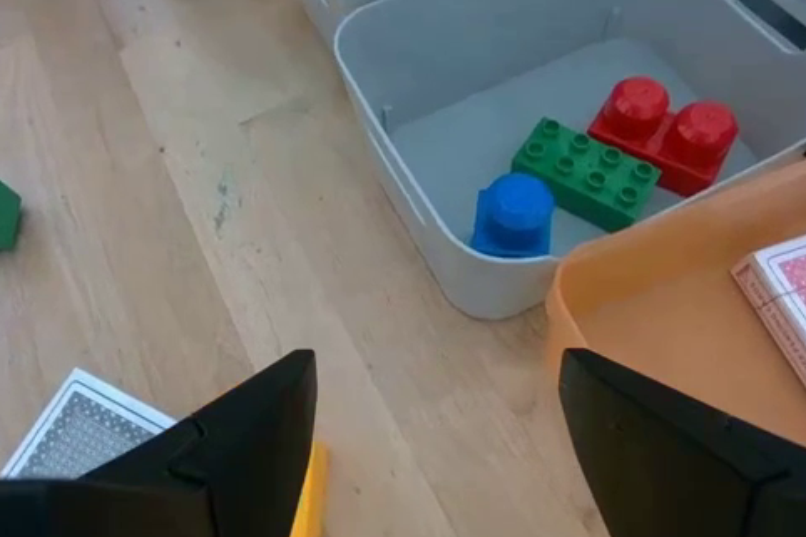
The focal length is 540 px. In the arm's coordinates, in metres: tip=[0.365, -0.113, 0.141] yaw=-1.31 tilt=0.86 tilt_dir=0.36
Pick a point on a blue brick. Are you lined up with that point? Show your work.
Blue brick: pixel (519, 216)
Spot straight below the gripper: (443, 472)
Error right in the image ≈ 0.033 m
Error up in the image ≈ 0.084 m
Image right, in the arm's axes = (cos(yaw), sin(yaw)) = (cos(-1.31), sin(-1.31)) = (0.258, -0.966)
Image up, in the arm's axes = (-sin(yaw), cos(yaw)) = (0.966, 0.258)
Move = error right × image right + error up × image up = 0.033 × (0.258, -0.966) + 0.084 × (0.966, 0.258) = (0.090, -0.010) m
Target = tip + move = (0.365, -0.113) + (0.090, -0.010) = (0.455, -0.123) m
Distance to move = √(0.090² + (-0.010)²) = 0.091 m
Lined up (within 0.02 m)? 0.091 ≥ 0.02, so no
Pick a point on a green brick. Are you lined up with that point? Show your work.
Green brick: pixel (589, 171)
Spot straight below the gripper: (443, 472)
Error right in the image ≈ 0.076 m
Error up in the image ≈ 0.132 m
Image right, in the arm's axes = (cos(yaw), sin(yaw)) = (cos(-1.31), sin(-1.31)) = (0.258, -0.966)
Image up, in the arm's axes = (-sin(yaw), cos(yaw)) = (0.966, 0.258)
Move = error right × image right + error up × image up = 0.076 × (0.258, -0.966) + 0.132 × (0.966, 0.258) = (0.147, -0.039) m
Target = tip + move = (0.365, -0.113) + (0.147, -0.039) = (0.512, -0.152) m
Distance to move = √(0.147² + (-0.039)²) = 0.152 m
Lined up (within 0.02 m)? 0.152 ≥ 0.02, so no
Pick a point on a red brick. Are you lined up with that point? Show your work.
Red brick: pixel (669, 124)
Spot straight below the gripper: (443, 472)
Error right in the image ≈ 0.117 m
Error up in the image ≈ 0.155 m
Image right, in the arm's axes = (cos(yaw), sin(yaw)) = (cos(-1.31), sin(-1.31)) = (0.258, -0.966)
Image up, in the arm's axes = (-sin(yaw), cos(yaw)) = (0.966, 0.258)
Move = error right × image right + error up × image up = 0.117 × (0.258, -0.966) + 0.155 × (0.966, 0.258) = (0.180, -0.073) m
Target = tip + move = (0.365, -0.113) + (0.180, -0.073) = (0.545, -0.186) m
Distance to move = √(0.180² + (-0.073)²) = 0.194 m
Lined up (within 0.02 m)? 0.194 ≥ 0.02, so no
